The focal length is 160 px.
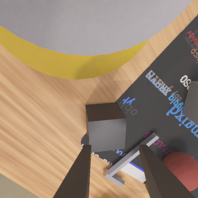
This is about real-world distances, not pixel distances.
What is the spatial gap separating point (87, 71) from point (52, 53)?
0.55 inches

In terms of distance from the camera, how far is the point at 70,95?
147 millimetres

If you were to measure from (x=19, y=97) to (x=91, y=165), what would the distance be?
0.107 m

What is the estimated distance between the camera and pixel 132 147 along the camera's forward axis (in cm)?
18.2

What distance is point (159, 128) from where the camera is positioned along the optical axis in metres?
0.177

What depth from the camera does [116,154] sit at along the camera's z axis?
18.2 centimetres

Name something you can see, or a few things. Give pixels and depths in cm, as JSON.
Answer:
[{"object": "hex key", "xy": [127, 159], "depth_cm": 17.8}, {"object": "ball", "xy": [184, 169], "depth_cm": 16.3}, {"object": "cube", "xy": [105, 126], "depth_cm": 12.9}]

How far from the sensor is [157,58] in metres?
0.145

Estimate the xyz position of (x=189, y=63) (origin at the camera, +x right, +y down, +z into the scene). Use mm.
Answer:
(85, -33, 152)

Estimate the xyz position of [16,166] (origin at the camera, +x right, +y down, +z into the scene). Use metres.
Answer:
(-0.086, 0.071, 0.169)

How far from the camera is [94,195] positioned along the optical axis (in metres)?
0.205

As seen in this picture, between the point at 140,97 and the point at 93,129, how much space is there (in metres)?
0.059

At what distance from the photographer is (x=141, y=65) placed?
0.146 m

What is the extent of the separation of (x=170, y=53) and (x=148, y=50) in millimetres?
21

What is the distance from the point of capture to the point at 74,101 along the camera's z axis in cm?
15.0
